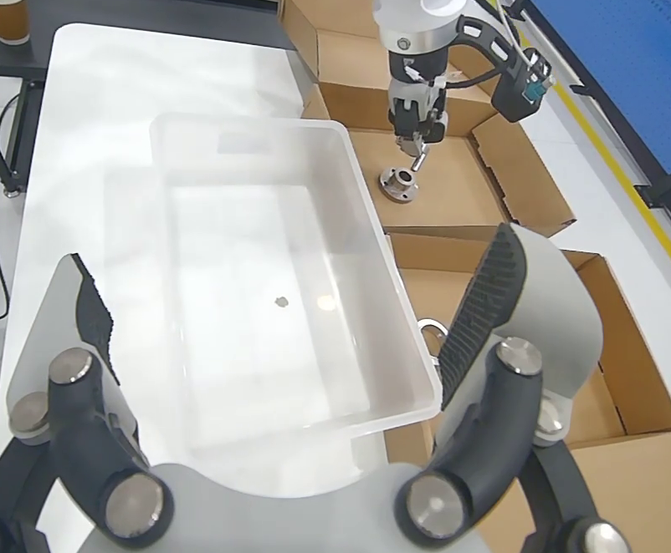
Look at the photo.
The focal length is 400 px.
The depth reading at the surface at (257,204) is 43 cm.
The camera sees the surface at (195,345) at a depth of 35 cm.
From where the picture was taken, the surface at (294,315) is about 40 cm away.
